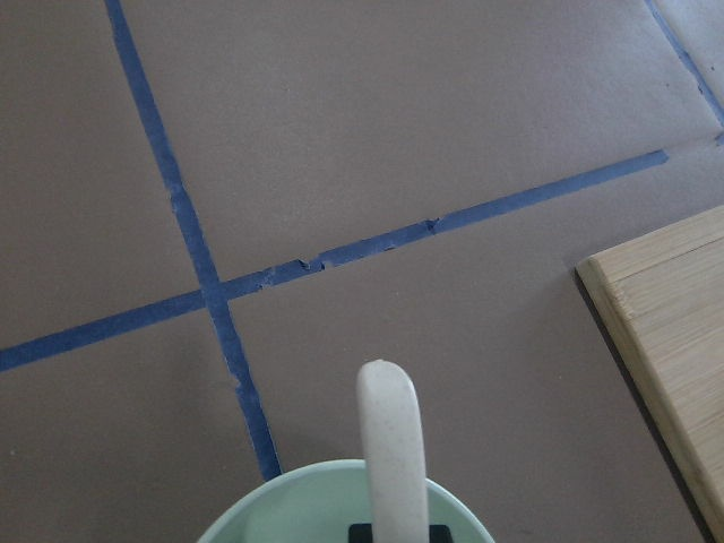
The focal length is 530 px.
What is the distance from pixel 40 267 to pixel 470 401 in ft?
0.735

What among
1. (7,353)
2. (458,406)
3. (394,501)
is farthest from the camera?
(458,406)

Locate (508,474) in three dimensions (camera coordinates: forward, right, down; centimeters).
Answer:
(27.1, 7.5, 10.3)

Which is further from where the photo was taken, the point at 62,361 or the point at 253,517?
the point at 62,361

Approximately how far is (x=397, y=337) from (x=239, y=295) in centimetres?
8.6

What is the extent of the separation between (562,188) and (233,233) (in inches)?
8.26

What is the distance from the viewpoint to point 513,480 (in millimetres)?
271

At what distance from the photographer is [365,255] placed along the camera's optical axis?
292mm

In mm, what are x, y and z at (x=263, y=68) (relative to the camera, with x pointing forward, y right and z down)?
(316, -60, -124)

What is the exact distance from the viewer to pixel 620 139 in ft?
1.201

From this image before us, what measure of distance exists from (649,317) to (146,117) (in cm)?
30.6

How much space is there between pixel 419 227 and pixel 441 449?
122 mm

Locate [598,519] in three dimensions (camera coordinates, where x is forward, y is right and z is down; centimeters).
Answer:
(27.4, 12.4, 12.8)

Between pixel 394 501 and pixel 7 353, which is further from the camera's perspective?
pixel 7 353

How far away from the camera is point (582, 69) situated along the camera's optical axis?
14.94 inches

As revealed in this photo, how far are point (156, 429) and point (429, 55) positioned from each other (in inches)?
10.97

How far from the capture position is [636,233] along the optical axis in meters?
0.342

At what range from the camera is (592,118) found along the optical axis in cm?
36.6

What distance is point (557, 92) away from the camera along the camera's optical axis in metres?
0.366

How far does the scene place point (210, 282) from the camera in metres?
0.267

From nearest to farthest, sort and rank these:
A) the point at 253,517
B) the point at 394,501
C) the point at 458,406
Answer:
the point at 394,501 → the point at 253,517 → the point at 458,406

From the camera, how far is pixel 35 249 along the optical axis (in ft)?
0.829
